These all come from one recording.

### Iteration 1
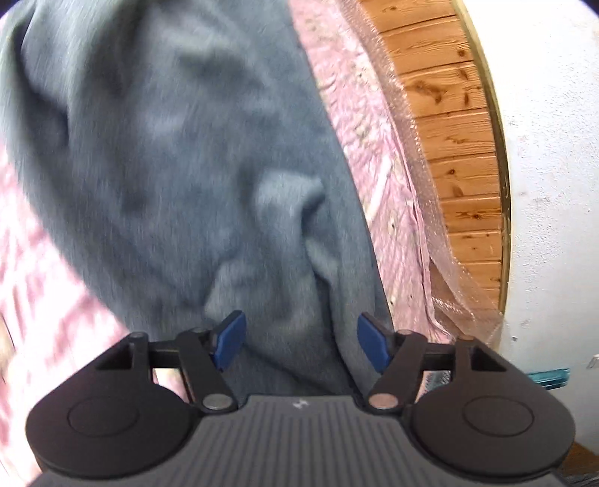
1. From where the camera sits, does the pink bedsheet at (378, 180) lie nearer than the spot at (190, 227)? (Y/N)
N
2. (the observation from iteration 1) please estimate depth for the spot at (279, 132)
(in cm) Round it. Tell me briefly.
Maybe 22 cm.

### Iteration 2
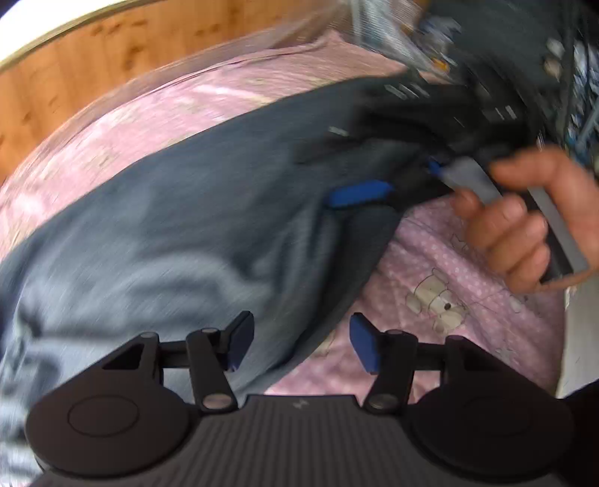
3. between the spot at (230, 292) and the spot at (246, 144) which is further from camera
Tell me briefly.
The spot at (246, 144), by depth.
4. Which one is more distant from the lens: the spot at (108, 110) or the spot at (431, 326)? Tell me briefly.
The spot at (108, 110) is further away.
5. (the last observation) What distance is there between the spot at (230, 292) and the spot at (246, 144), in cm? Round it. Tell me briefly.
It's about 21 cm.

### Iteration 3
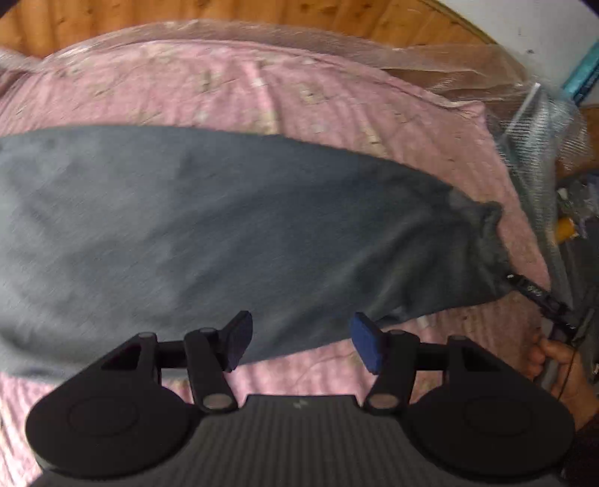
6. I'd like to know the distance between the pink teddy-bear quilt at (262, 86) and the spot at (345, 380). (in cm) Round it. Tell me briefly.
About 40 cm, straight-line.
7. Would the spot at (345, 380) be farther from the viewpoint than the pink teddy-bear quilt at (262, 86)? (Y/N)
N
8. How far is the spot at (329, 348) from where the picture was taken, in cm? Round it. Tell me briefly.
I'd estimate 25 cm.

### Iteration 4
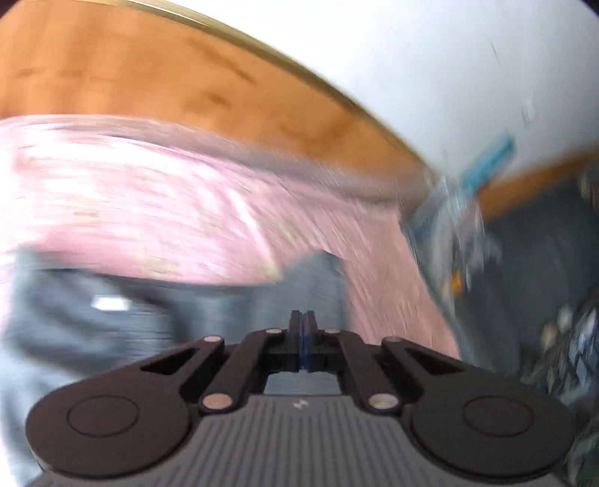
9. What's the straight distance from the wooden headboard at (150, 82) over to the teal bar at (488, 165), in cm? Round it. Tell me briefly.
Looks like 111 cm.
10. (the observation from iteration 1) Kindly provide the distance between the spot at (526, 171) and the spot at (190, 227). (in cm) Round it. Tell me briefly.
Looks like 60 cm.
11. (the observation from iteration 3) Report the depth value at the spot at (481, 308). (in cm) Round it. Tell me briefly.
33 cm or so.
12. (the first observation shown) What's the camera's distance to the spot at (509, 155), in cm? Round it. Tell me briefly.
41 cm from the camera.
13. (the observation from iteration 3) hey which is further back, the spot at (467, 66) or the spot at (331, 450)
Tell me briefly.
The spot at (467, 66) is more distant.
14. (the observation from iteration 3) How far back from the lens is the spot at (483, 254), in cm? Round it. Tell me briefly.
The spot at (483, 254) sits about 36 cm away.
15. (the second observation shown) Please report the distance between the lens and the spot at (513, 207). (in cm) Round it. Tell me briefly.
About 13 cm from the camera.
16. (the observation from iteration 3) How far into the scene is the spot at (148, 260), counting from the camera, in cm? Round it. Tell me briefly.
It's 23 cm away.
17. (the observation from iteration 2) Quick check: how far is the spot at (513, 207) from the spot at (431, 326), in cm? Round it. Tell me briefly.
Roughly 11 cm in a straight line.
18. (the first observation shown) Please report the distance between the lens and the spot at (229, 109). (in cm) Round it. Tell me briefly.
The camera is 18 cm from the spot at (229, 109).
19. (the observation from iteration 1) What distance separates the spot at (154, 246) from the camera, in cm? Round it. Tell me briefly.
I'd say 13 cm.
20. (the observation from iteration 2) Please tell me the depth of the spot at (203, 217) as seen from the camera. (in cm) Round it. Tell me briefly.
Roughly 26 cm.
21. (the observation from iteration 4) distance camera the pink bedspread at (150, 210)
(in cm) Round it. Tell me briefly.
Somewhere near 33 cm.
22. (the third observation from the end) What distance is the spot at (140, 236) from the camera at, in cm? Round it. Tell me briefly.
I'd say 25 cm.
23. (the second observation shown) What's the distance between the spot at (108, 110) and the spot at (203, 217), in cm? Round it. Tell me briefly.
~37 cm
